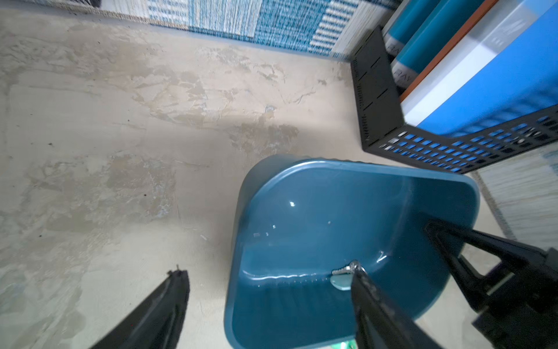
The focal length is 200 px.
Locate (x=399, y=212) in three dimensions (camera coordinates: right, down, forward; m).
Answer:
(0.155, 0.048, 0.235)

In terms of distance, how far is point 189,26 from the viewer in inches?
14.15

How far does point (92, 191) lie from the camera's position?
218mm

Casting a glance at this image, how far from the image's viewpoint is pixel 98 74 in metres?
0.270

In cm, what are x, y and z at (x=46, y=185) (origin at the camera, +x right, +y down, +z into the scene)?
(-23.9, 1.7, 20.7)

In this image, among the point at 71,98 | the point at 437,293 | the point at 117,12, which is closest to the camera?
the point at 437,293

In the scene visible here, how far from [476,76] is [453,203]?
19.0 cm

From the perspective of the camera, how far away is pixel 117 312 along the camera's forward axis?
7.43 inches

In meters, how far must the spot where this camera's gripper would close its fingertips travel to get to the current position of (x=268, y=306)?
0.125

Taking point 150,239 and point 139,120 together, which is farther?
point 139,120

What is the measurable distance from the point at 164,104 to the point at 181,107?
0.076 ft

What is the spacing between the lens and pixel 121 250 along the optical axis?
20.7 centimetres

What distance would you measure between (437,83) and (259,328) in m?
0.368

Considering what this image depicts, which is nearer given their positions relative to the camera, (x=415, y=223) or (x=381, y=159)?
(x=415, y=223)

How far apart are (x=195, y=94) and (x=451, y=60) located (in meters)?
0.369

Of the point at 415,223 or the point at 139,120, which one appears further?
the point at 139,120

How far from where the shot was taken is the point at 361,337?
0.088m

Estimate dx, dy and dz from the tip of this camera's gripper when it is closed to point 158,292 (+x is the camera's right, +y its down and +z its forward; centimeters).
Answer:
(-4.5, -0.5, -1.7)

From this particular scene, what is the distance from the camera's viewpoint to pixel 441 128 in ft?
1.077

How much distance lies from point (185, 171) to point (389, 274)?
0.943 feet

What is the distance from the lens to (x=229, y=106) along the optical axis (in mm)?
320

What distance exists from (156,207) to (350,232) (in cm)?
23.1

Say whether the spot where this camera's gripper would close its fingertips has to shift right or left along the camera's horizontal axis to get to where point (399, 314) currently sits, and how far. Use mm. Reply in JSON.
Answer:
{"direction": "right", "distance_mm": 44}

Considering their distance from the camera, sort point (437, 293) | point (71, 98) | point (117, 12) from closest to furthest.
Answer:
point (437, 293) → point (71, 98) → point (117, 12)

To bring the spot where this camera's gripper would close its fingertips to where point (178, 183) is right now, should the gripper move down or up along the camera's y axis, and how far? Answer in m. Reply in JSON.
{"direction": "up", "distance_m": 0.033}

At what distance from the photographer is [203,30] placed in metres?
0.373

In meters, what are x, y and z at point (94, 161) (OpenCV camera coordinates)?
(-0.207, -0.009, 0.230)
